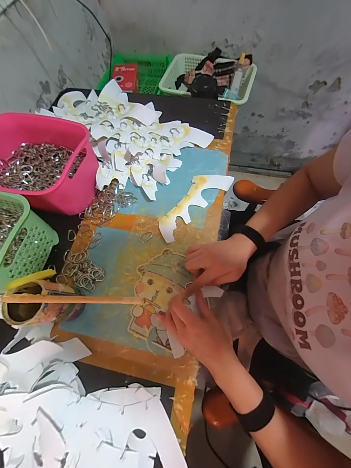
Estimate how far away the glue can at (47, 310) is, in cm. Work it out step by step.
Edge pixels: (1, 315), (84, 304)
True size ≈ 14.2 cm
Size in the image = √((84 - 1)² + (315 - 304)²) = 84 px
Focal length ≈ 190 px
Distance = focal length · true size / size in the image = 190 · 14.2 / 84 = 32.1 cm
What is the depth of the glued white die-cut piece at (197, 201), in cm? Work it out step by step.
Edge pixels: (164, 240), (232, 177)
True size ≈ 22.1 cm
Size in the image = √((232 - 164)² + (240 - 177)²) = 93 px
Distance = focal length · true size / size in the image = 190 · 22.1 / 93 = 45.2 cm
